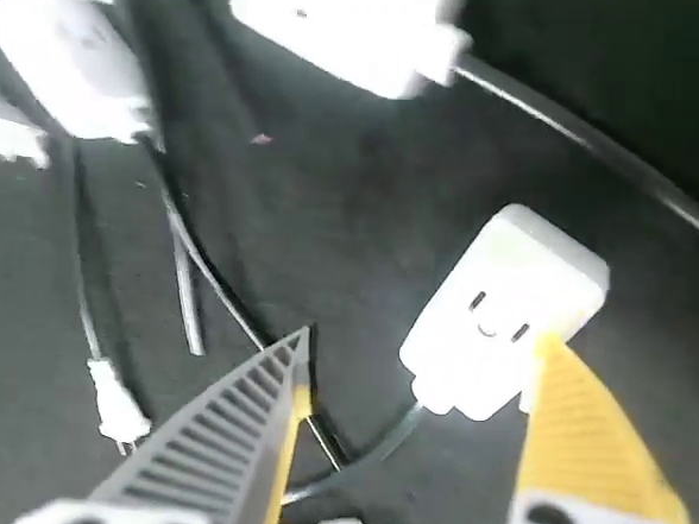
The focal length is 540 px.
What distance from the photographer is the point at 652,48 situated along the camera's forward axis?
0.390 feet

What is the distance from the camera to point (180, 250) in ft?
0.71

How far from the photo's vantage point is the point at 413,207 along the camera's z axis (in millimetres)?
155

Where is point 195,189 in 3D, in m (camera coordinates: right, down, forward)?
(-0.057, -0.027, 0.202)

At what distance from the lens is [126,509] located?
7.5 cm

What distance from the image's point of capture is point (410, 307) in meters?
0.17

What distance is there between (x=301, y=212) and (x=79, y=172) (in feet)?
0.40

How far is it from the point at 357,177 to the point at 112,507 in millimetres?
113

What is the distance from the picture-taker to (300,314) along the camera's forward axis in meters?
0.19

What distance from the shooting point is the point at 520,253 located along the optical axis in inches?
5.32

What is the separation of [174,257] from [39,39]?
0.09 m

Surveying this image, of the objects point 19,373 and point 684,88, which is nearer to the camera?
point 684,88

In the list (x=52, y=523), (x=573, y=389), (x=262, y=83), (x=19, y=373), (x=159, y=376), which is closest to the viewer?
(x=52, y=523)

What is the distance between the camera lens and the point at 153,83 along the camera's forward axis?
19.9cm

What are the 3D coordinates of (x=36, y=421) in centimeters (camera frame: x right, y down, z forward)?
(-20.1, 10.2, 34.8)

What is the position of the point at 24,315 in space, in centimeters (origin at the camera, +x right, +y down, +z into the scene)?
(-18.7, 3.1, 31.3)

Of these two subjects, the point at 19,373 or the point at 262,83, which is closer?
the point at 262,83

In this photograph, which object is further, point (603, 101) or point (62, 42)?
point (62, 42)

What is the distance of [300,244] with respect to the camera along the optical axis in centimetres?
18.3

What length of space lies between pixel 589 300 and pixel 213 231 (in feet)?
0.44

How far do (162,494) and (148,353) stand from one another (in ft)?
0.60

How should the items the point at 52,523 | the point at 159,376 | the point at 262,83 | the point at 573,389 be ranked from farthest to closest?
1. the point at 159,376
2. the point at 262,83
3. the point at 573,389
4. the point at 52,523

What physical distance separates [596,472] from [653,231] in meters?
0.07
